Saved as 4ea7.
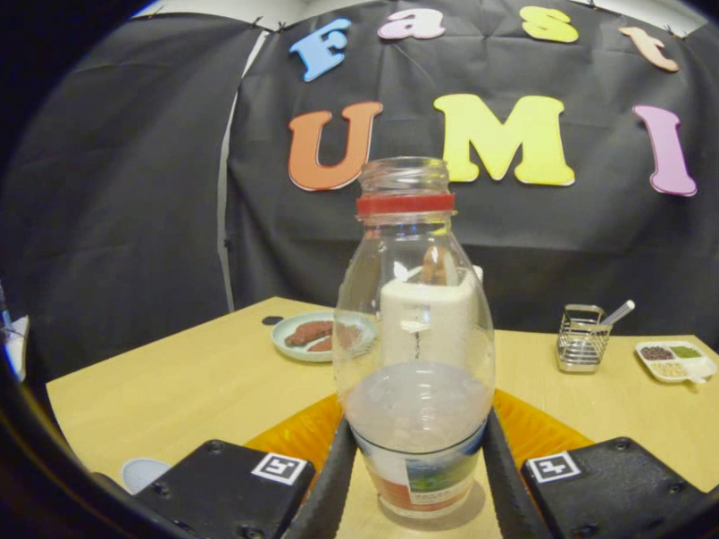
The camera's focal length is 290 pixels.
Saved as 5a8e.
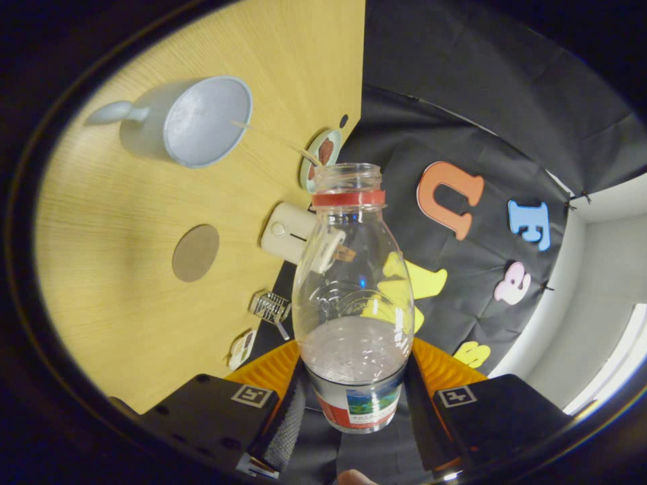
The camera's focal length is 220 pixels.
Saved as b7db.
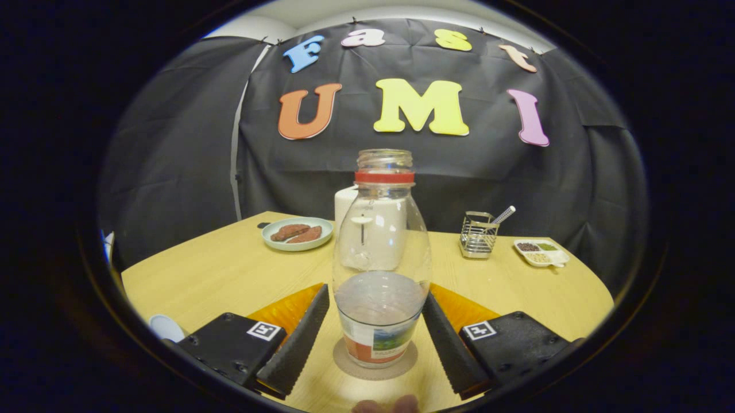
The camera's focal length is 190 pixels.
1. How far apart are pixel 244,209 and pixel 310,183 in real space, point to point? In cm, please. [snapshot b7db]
52.4
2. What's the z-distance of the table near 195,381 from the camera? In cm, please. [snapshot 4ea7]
42.4
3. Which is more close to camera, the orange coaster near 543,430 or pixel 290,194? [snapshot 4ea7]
orange coaster near 543,430
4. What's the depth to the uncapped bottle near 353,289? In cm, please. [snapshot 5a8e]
8.8
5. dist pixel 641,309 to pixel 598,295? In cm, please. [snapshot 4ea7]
13.4
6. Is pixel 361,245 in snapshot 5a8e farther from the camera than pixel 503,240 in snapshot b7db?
No.
